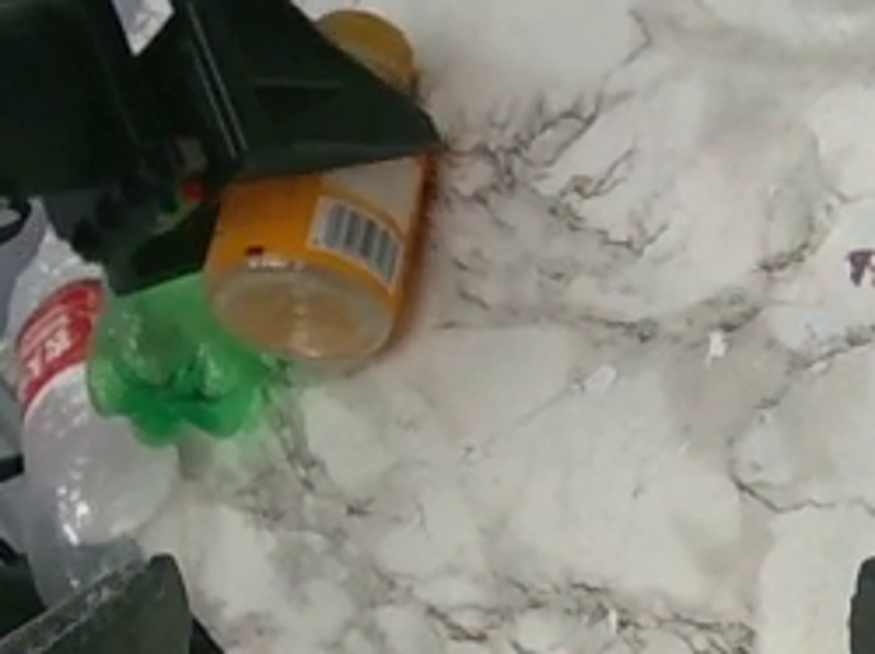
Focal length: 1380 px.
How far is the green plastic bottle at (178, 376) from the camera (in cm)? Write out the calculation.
Real span ≈ 6.6 cm
Edges: (110, 303), (231, 434)
Apparent span = √((231 − 110)² + (434 − 303)²) = 178 px
Distance from the camera = focal length × real span ÷ apparent span = 1380 × 6.6 ÷ 178 = 51.2 cm
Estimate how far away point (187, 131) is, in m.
0.394
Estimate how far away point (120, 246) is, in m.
0.419
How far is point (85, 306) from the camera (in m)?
0.554
